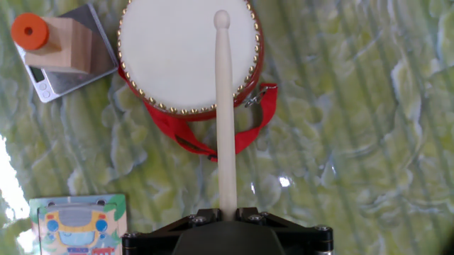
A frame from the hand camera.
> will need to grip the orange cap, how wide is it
Approximately 43 millimetres
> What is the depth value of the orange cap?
Approximately 371 millimetres
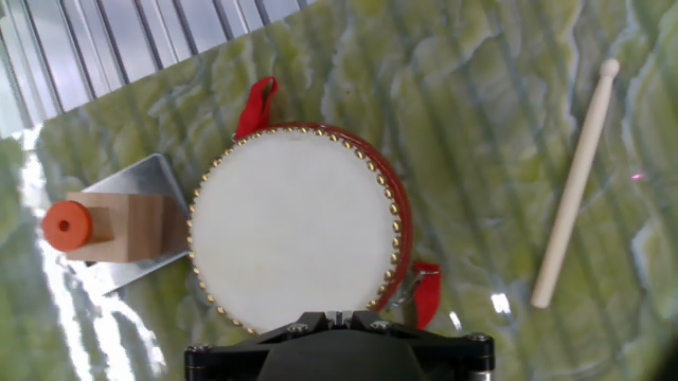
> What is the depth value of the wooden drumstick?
Approximately 425 millimetres
